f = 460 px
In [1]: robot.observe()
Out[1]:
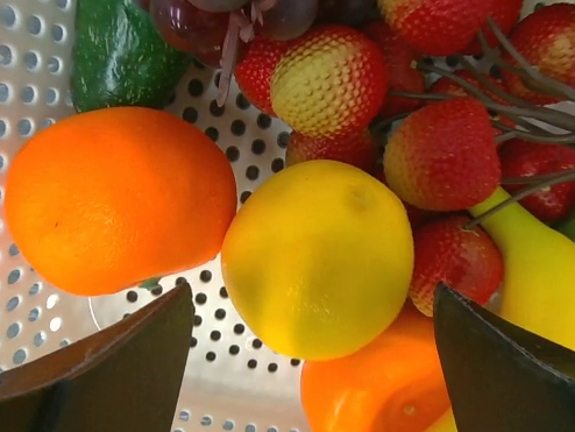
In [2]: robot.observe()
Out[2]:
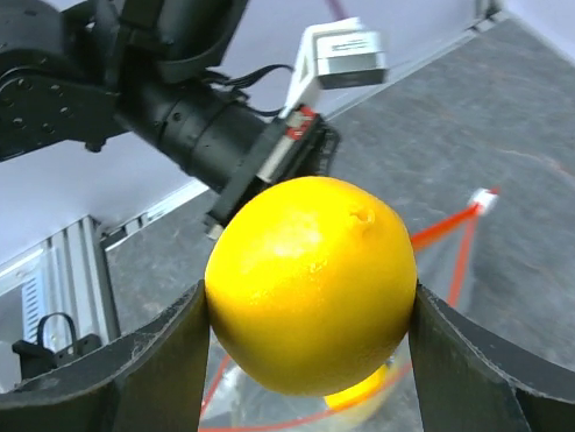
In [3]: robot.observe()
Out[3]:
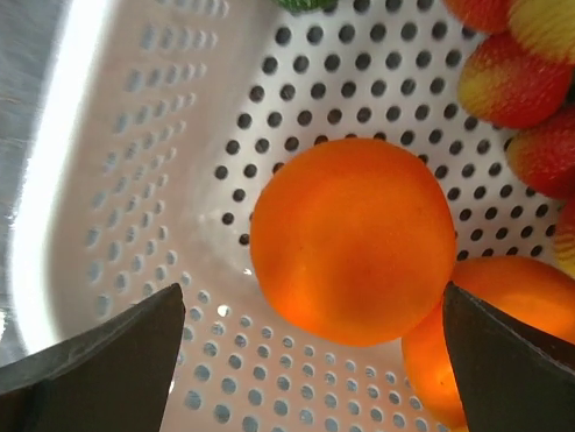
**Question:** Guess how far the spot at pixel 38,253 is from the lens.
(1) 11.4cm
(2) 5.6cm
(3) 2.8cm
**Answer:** 1

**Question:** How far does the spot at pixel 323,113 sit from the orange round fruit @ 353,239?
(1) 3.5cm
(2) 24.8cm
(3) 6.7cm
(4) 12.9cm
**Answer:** 3

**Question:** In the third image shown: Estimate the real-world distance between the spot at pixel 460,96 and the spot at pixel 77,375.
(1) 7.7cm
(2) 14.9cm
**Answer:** 2

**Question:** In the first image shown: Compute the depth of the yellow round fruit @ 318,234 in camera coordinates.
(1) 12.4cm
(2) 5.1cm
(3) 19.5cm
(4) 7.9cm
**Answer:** 1

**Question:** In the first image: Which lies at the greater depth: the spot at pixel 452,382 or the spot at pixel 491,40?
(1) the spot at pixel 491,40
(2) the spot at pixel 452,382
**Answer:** 1

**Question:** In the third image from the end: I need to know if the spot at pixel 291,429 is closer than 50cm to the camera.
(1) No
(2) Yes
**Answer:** 2

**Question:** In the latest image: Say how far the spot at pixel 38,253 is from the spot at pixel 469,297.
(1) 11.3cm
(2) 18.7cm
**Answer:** 1

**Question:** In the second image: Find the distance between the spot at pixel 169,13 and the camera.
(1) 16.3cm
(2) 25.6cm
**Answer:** 2

